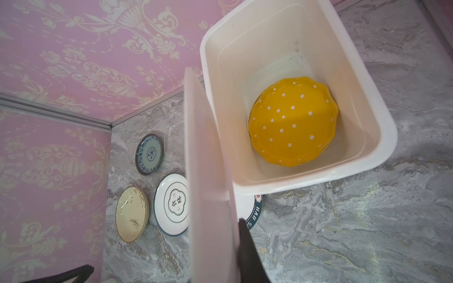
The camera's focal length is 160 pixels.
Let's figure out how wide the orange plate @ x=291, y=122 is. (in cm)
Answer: around 19.4 cm
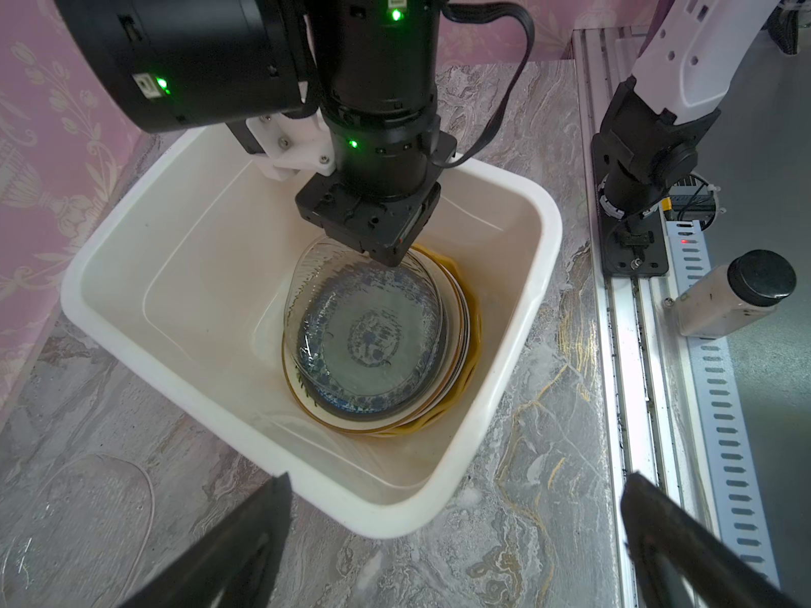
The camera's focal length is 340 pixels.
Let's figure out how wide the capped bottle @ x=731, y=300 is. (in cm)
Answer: around 5.6 cm
